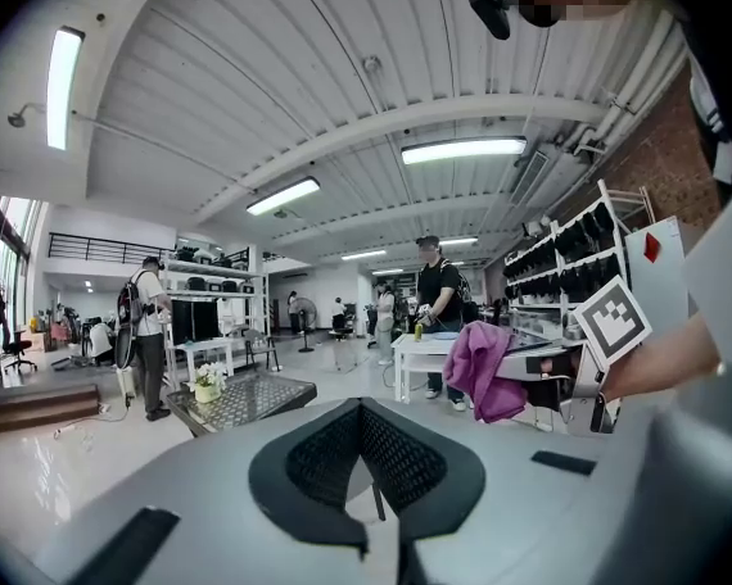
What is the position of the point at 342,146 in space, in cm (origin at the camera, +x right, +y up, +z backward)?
(-22.8, 149.4, -173.3)

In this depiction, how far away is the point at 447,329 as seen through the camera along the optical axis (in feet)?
6.34

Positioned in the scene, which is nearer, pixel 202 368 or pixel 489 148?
pixel 202 368

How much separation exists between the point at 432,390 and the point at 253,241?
14.710 ft

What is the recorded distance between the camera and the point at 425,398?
2118 millimetres

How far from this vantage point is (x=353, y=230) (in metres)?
4.34

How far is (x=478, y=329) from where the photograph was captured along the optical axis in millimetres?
226

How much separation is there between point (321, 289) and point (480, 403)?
5822 mm

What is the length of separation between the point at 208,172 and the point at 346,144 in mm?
1823

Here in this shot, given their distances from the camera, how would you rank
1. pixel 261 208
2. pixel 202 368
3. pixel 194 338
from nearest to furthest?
pixel 202 368
pixel 194 338
pixel 261 208

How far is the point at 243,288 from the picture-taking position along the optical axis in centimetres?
336.6

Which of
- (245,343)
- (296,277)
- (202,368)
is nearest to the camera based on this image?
(202,368)

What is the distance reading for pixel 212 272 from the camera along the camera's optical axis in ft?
9.41

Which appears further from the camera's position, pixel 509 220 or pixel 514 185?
pixel 509 220

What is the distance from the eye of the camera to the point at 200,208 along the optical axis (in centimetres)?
257.0

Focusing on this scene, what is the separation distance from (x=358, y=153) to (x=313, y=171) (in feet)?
2.14

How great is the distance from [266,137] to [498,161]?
2.85m

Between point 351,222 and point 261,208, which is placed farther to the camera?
point 351,222

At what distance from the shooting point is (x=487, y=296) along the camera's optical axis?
5650 millimetres

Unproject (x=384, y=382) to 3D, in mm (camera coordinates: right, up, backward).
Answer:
(281, -1327, -2680)

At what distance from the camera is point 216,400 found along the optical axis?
2.414 feet

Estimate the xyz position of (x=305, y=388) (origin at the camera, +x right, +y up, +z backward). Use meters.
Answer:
(-0.338, -0.533, -0.981)

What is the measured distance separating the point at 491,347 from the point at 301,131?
2.39 metres
